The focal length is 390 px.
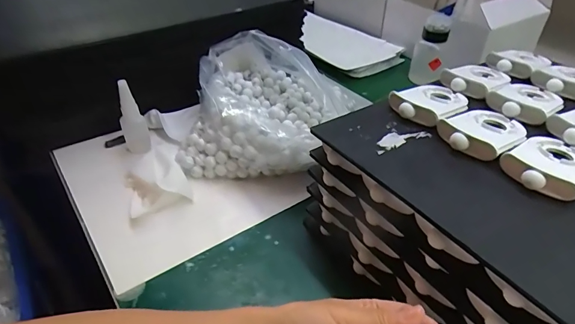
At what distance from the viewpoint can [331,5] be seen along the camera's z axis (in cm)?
102.2

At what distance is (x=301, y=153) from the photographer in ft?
1.55

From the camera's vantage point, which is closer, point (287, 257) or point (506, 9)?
point (287, 257)

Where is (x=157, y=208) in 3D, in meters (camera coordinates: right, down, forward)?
(-0.152, 0.054, 0.459)

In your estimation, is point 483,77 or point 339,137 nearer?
point 339,137

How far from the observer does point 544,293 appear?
0.24 meters

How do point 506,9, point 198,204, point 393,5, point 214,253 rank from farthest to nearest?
1. point 393,5
2. point 506,9
3. point 198,204
4. point 214,253

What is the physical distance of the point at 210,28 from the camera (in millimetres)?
548

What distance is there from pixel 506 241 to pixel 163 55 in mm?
436

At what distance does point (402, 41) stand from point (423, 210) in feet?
2.38

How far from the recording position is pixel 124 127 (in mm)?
526

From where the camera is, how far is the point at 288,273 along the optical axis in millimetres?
404

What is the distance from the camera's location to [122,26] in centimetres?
61.9

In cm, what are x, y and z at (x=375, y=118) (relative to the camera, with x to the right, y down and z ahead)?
(8.6, -4.2, 38.5)

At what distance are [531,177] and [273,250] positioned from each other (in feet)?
0.83

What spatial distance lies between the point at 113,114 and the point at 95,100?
0.086 ft

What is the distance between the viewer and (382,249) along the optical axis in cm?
35.2

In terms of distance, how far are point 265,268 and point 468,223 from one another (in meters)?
0.21

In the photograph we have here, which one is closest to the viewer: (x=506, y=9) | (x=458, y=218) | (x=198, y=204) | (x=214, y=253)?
(x=458, y=218)

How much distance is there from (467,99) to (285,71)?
0.27 metres

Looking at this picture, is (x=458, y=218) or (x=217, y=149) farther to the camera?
(x=217, y=149)

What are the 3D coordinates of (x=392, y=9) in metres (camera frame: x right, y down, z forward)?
(0.228, -0.330, 0.850)

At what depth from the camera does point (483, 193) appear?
0.994 ft
